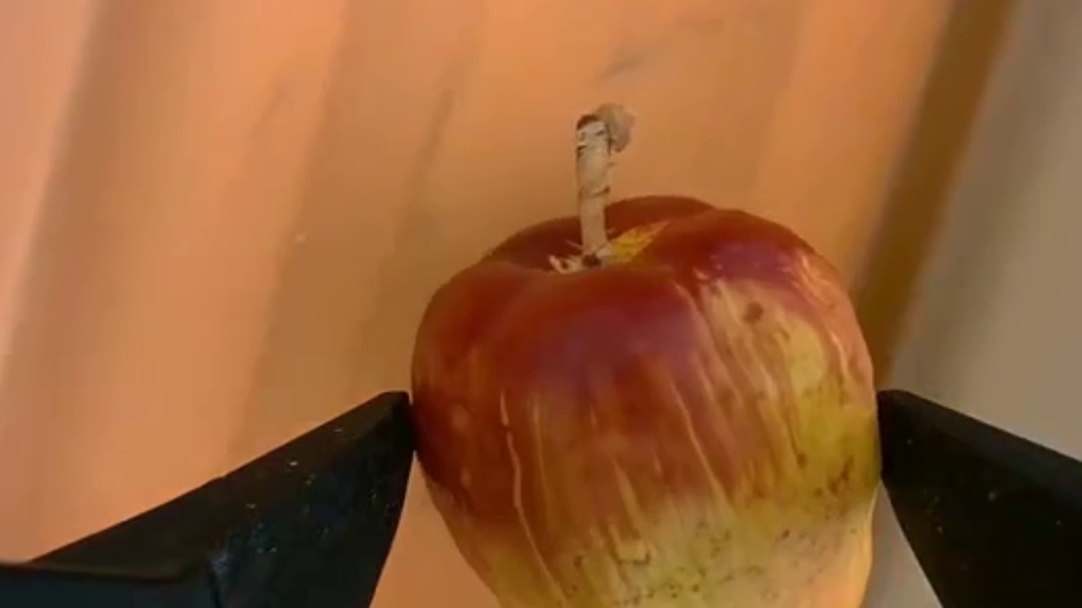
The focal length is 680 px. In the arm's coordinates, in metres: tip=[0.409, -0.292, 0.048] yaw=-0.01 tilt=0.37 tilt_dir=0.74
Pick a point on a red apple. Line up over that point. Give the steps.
Red apple: pixel (644, 426)
Spot straight below the gripper: (651, 416)
Error right in the image ≈ -0.010 m
Error up in the image ≈ 0.006 m
Image right, in the arm's axes = (cos(yaw), sin(yaw)) = (cos(-0.01), sin(-0.01)) = (1.000, -0.010)
Image up, in the arm's axes = (-sin(yaw), cos(yaw)) = (0.010, 1.000)
Move = error right × image right + error up × image up = -0.010 × (1.000, -0.010) + 0.006 × (0.010, 1.000) = (-0.010, 0.006) m
Target = tip + move = (0.409, -0.292) + (-0.010, 0.006) = (0.399, -0.286) m
Length of the move = √((-0.010)² + 0.006²) = 0.012 m
Lined up before moving (within 0.02 m)? 0.012 < 0.02, so yes
